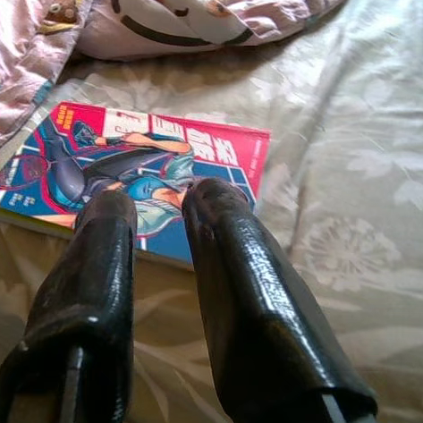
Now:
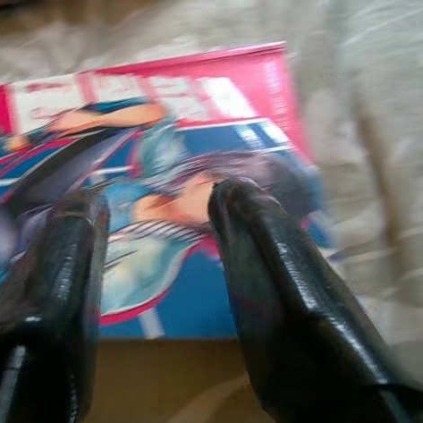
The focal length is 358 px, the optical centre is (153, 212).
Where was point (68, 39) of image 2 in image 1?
[148, 93]
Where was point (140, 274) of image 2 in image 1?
[146, 222]
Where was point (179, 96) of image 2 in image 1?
[201, 143]
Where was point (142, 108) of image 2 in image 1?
[178, 144]
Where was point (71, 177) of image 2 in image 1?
[126, 167]
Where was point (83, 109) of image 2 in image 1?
[144, 134]
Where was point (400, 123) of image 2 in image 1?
[318, 194]
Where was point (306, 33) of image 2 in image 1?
[290, 132]
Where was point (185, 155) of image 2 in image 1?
[192, 174]
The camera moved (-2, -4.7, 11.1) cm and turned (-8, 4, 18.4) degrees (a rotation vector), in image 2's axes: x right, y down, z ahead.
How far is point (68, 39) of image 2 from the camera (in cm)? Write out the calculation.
Match in image 1: (148, 93)
Lens distortion: small
Without the rotation = (148, 93) rotated by (8, -4, -18.4) degrees = (74, 47)
Shift in y = 47 - 39 = 8 px, too small to triangulate
Depth by eye: about 24.2 cm
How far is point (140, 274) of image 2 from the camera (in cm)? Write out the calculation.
Match in image 1: (146, 222)
Lens distortion: small
Without the rotation = (146, 222) rotated by (8, -4, -18.4) degrees = (117, 178)
Shift in y = 178 - 274 = -96 px
Pixels from centre = 178 - 212 = -34 px
Depth = (focal length * move down - pixels from centre * move ahead) / shift = (358 * (-4.7) - (-34) * 11.1) / (-96) = (-1682.6 - (-377.4)) / (-96) = -1305.2 / (-96) = 13.6 cm
